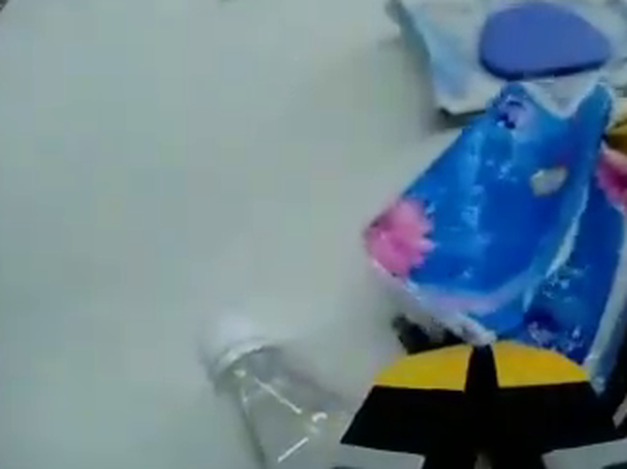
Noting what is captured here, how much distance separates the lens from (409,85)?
9.60 inches

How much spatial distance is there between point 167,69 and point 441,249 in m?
0.256

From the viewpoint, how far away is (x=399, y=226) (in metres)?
0.159

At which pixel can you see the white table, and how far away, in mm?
(163, 102), 275 mm

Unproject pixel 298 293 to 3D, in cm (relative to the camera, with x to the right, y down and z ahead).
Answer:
(-0.8, 2.9, 19.9)

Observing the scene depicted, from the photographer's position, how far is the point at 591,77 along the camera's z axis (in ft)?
0.706

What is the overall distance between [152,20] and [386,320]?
1.106 ft

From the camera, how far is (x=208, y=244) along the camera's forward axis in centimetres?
22.0

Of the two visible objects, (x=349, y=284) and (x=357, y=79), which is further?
(x=357, y=79)

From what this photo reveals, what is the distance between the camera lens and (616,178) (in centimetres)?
15.3

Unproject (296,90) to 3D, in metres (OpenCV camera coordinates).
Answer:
(-0.015, -0.091, 0.257)

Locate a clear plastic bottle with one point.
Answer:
(261, 397)

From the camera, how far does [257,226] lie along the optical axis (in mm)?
219

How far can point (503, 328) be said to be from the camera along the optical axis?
4.88 inches

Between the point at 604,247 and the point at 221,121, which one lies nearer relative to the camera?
the point at 604,247

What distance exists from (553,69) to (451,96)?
0.264 feet

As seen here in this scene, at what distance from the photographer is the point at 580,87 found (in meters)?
0.212

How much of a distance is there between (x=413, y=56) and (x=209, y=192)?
0.162m

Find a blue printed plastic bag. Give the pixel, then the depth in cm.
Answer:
[512,215], 14.7 cm

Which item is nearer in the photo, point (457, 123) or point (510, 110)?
point (510, 110)
